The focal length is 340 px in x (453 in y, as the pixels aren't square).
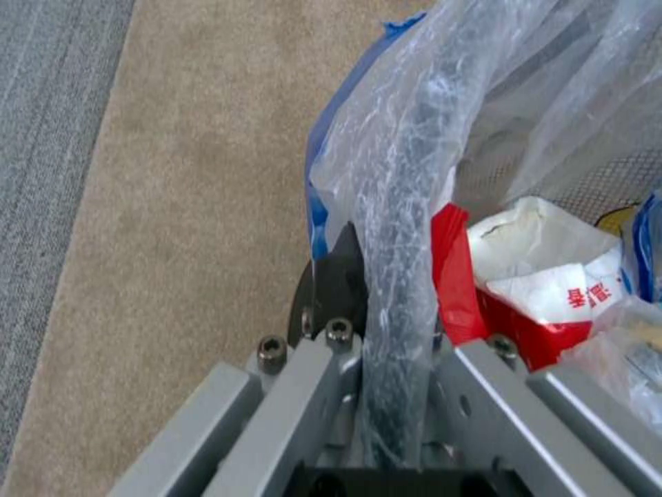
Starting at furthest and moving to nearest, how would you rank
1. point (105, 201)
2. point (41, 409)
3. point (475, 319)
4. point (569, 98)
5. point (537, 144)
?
point (105, 201) > point (41, 409) > point (537, 144) > point (569, 98) > point (475, 319)

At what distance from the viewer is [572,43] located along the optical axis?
0.135m

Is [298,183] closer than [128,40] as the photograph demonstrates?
Yes

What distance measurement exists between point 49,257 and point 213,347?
245 millimetres

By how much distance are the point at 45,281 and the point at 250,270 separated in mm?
263

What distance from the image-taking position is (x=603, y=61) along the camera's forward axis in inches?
5.52

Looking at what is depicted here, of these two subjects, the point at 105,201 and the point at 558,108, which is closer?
the point at 558,108

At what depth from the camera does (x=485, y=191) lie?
205 mm

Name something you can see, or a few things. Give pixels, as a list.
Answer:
- white-and-red packet [552, 290]

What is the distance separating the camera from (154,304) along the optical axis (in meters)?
0.397

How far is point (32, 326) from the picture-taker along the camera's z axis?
0.401 meters

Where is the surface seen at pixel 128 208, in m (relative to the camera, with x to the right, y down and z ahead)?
(-0.264, -0.040, 0.437)

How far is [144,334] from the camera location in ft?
1.270

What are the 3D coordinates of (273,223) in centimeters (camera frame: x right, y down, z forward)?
(-7.1, -2.4, 41.9)

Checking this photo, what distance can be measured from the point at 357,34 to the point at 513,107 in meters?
0.391

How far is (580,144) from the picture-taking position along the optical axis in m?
0.169

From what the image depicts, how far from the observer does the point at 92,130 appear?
1.572 feet

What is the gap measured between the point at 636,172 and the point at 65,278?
54.7 centimetres
